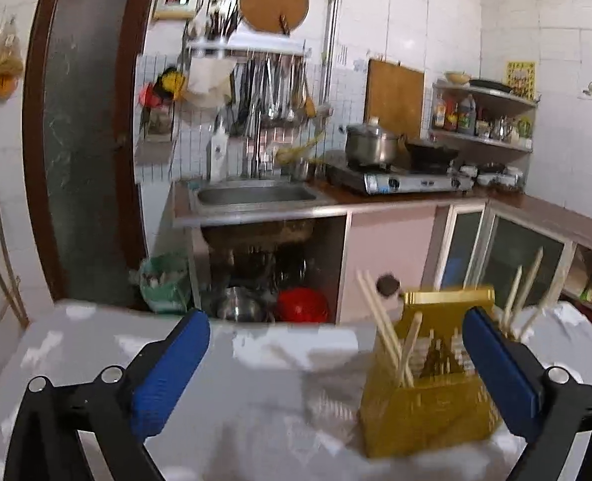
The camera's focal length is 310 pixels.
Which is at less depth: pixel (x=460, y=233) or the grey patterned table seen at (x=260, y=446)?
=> The grey patterned table seen at (x=260, y=446), it seems.
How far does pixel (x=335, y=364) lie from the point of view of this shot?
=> Maybe 15.5 inches.
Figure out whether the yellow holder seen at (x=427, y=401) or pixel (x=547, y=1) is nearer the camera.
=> The yellow holder seen at (x=427, y=401) is the nearer one.
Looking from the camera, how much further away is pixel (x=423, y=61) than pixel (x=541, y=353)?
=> Roughly 49.7 inches farther from the camera.
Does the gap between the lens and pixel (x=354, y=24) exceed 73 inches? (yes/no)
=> No
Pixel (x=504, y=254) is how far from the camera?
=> Maybe 55.0 inches.
